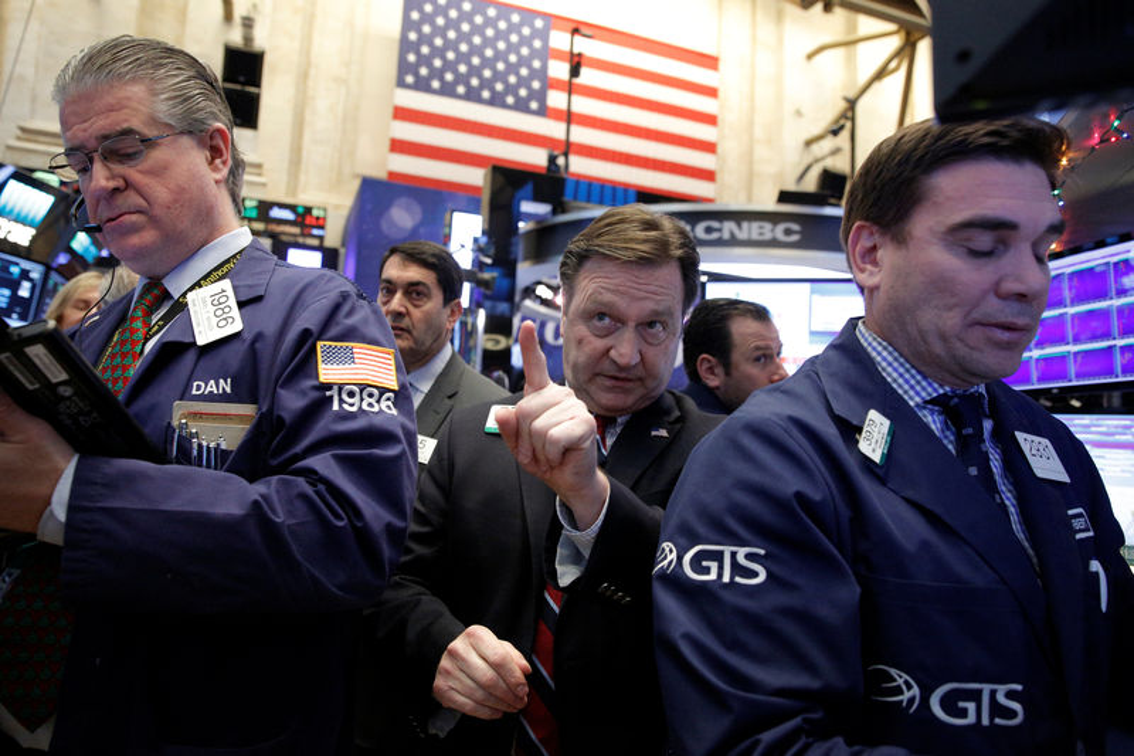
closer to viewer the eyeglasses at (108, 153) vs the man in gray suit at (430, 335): the eyeglasses
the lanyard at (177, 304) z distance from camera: 105.1 cm
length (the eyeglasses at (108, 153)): 15.6 cm
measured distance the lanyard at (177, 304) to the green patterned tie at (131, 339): 6.6 cm
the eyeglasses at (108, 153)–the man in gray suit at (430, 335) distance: 110.7 cm
